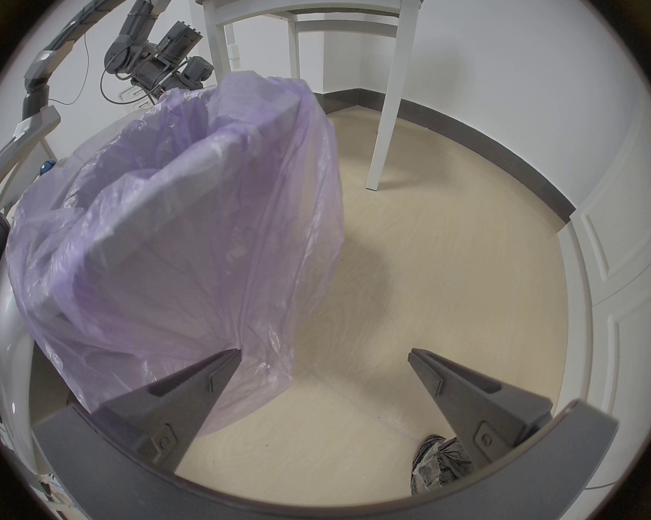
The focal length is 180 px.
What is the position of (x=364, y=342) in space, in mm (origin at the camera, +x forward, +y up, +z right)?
(234, -112, 54)

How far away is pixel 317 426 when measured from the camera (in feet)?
0.579

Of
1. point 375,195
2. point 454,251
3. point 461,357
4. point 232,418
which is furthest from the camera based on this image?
point 375,195

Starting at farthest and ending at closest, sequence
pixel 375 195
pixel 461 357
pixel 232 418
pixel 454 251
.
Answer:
pixel 375 195
pixel 454 251
pixel 461 357
pixel 232 418

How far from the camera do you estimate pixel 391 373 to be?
0.696 feet

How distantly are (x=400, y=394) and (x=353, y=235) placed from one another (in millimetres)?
261

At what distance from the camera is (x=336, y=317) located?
0.825 feet

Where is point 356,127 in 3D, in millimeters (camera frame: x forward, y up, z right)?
(594, 501, 117)

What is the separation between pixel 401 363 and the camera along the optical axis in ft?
0.716

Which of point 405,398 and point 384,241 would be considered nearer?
point 405,398

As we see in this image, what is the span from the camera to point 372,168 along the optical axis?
0.350m

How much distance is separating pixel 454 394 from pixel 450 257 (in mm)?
322

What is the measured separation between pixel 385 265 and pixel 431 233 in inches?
5.36

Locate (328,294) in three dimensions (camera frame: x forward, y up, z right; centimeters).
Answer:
(26.9, -5.1, 0.4)

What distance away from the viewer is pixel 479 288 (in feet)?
0.904

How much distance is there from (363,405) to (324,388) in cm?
5.5

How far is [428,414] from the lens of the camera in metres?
0.179

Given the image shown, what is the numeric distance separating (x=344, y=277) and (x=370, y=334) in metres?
0.095

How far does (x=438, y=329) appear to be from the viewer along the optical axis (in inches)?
9.50

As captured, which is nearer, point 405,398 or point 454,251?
point 405,398

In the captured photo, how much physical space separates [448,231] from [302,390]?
1.297 ft

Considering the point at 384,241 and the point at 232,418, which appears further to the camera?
the point at 384,241

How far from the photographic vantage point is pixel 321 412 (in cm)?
18.7
